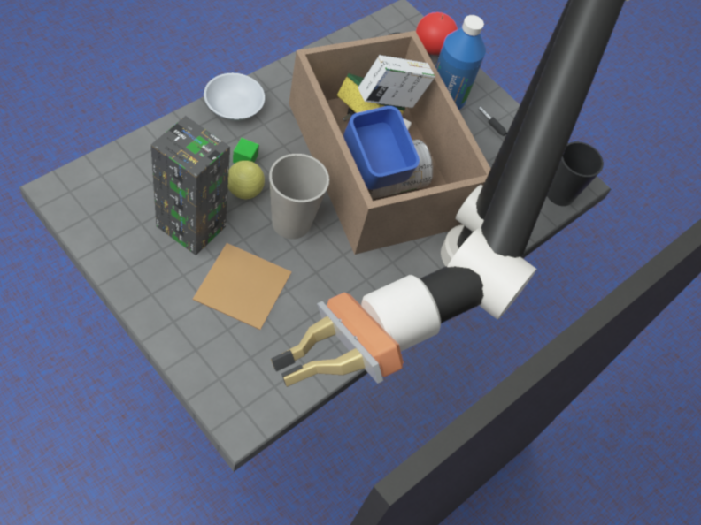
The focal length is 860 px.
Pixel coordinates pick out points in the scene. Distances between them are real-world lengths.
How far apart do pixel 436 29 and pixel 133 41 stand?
1.34 m

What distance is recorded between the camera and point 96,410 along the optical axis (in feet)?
6.33

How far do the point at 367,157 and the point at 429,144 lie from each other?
0.16 m

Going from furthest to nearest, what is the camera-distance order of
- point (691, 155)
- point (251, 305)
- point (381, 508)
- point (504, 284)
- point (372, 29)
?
1. point (691, 155)
2. point (372, 29)
3. point (251, 305)
4. point (504, 284)
5. point (381, 508)

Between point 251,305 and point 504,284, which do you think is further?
point 251,305

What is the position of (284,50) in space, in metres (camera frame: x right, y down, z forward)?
(-0.199, -0.640, 2.589)

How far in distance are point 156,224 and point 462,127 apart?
0.47 m

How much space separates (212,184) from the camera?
3.679ft

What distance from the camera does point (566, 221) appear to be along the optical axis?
4.473ft

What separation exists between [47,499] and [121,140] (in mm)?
904

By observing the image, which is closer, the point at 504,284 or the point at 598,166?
the point at 504,284

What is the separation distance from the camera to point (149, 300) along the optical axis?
3.860ft

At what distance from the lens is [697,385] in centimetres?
220.7

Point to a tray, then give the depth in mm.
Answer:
(381, 147), 1272 mm

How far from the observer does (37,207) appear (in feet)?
4.02

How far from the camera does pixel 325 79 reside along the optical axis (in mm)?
1362

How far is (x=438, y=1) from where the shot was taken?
110.62 inches

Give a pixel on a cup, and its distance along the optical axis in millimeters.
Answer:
(570, 180), 1310 millimeters

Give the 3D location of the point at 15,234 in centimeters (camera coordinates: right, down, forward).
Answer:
(-83.0, -6.9, 212.6)

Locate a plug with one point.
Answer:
(494, 123)
